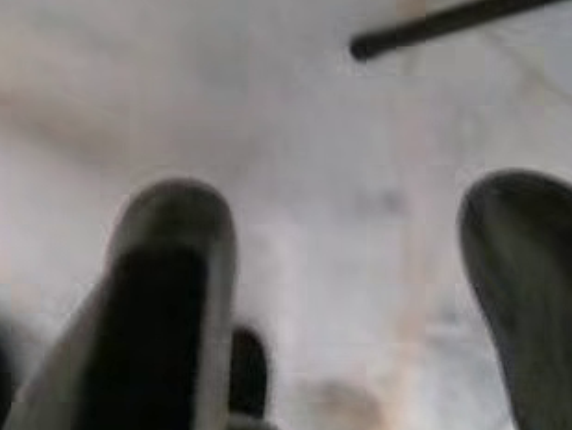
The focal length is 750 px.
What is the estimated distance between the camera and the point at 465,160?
0.67 meters

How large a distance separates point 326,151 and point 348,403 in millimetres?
221

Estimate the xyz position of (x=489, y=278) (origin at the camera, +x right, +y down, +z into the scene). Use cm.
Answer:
(2.5, 0.8, 9.3)

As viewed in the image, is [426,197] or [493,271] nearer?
[493,271]

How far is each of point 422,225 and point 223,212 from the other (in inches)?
22.64

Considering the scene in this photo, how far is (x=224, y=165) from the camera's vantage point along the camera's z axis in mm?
663

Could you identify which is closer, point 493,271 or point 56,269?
point 493,271

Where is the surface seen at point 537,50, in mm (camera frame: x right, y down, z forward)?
(226, -147, 678)

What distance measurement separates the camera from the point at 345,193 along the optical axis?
66.8 centimetres

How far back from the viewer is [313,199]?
666 millimetres

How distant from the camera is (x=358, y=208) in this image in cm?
66.8

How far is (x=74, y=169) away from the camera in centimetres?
65.7

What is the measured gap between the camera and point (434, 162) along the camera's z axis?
67.1cm

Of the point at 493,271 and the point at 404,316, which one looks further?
the point at 404,316

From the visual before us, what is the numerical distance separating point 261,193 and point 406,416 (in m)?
0.23

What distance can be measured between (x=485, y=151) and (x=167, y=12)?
1.016 ft

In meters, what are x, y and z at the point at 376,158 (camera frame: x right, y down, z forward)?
(0.080, -0.050, 0.669)

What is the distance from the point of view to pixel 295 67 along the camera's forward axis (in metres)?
0.67

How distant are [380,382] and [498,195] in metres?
0.59

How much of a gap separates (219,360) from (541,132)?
64.8 centimetres

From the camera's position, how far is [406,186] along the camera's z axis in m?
0.67
